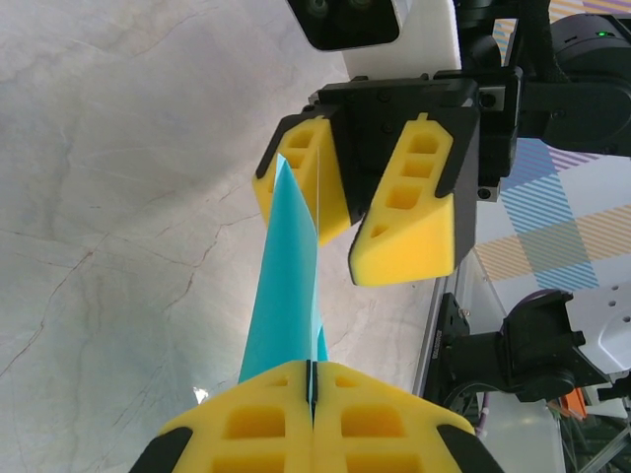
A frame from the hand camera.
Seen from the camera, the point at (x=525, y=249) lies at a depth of 68.0 cm.
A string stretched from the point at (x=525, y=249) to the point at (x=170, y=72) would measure 65.2 cm.
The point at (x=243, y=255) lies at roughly 25.0 cm from the camera.
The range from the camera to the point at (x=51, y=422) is 14.6 cm.
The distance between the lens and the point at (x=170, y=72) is 24.4 cm.
